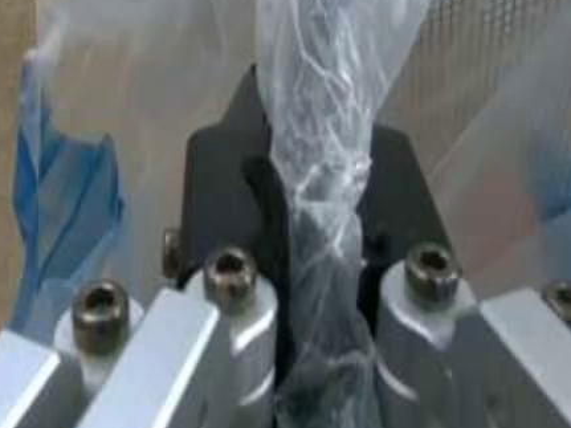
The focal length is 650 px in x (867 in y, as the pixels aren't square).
| farther from camera (the point at [350, 35] vs the point at [86, 171]) | The point at [86, 171] |
| nearer item, the point at [129, 100] vs the point at [224, 276] | The point at [224, 276] |
| the point at [192, 259] z-depth | 10.1 centimeters |
| the point at [186, 316] depth from viewpoint | 8.6 centimeters |
| estimated depth of the point at [370, 212] | 11.1 centimeters |
